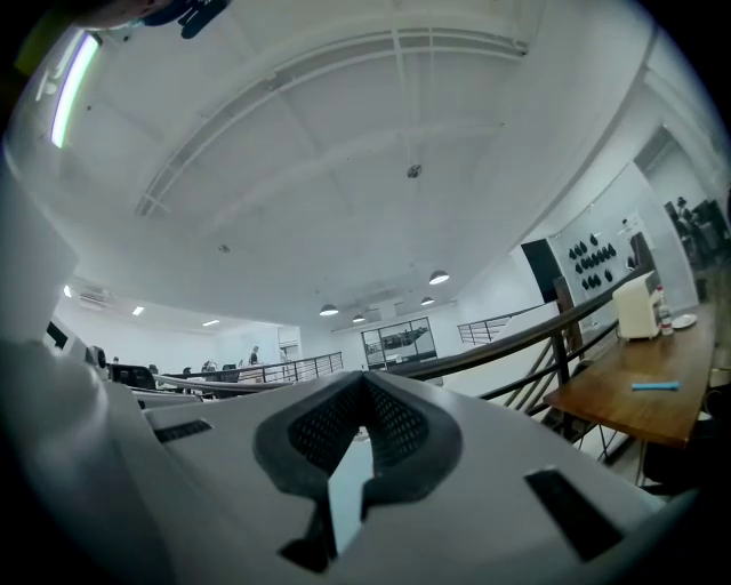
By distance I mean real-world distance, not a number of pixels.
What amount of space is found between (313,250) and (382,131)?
107.62 inches

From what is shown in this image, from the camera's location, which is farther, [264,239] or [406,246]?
[406,246]

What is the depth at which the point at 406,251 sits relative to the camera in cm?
449.8

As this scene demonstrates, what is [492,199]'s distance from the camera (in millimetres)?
2467

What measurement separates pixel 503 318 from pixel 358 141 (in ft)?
15.69

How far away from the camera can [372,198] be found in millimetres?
2827

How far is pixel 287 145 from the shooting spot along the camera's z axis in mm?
1686

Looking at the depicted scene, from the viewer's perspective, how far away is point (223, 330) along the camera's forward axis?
6.11 m

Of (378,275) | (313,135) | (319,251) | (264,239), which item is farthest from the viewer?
(378,275)

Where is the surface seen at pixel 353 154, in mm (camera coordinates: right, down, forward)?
(-176, -1867, 2027)

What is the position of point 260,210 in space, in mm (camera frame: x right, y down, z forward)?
(-1770, -1331, 2495)

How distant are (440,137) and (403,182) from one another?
0.92 meters

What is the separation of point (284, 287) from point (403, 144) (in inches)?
167.32

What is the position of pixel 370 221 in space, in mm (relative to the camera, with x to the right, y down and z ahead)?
(89, -1391, 3347)

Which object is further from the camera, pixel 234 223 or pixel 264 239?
pixel 264 239

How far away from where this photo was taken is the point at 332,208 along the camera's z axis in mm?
2879

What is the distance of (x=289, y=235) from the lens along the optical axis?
3214 millimetres

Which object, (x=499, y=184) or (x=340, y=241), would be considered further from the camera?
(x=340, y=241)

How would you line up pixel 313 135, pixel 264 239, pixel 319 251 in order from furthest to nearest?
pixel 319 251 → pixel 264 239 → pixel 313 135

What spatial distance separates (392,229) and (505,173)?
93.76 inches

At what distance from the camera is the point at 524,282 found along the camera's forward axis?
2.87m

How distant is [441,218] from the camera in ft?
11.56

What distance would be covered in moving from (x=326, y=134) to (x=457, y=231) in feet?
12.13
